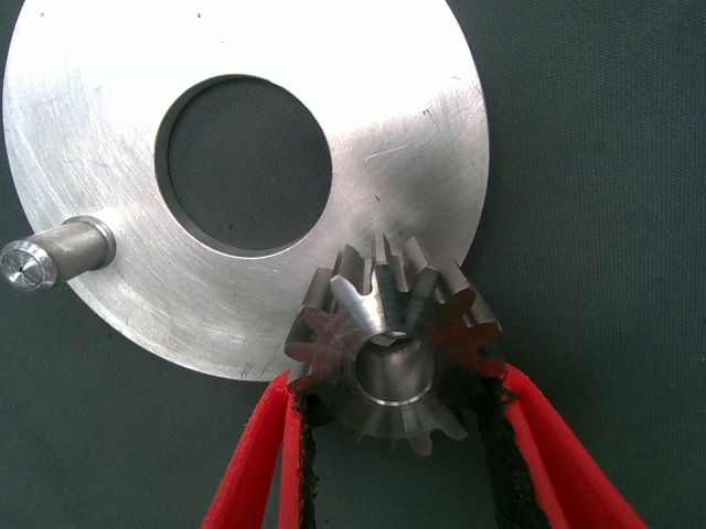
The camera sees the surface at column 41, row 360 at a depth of 14.5 cm.
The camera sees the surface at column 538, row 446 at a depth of 7.4 cm.
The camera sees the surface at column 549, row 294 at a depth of 13.0 cm.
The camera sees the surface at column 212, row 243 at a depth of 12.6 cm.
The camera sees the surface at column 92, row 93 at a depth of 11.1 cm.
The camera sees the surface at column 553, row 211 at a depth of 12.3 cm.
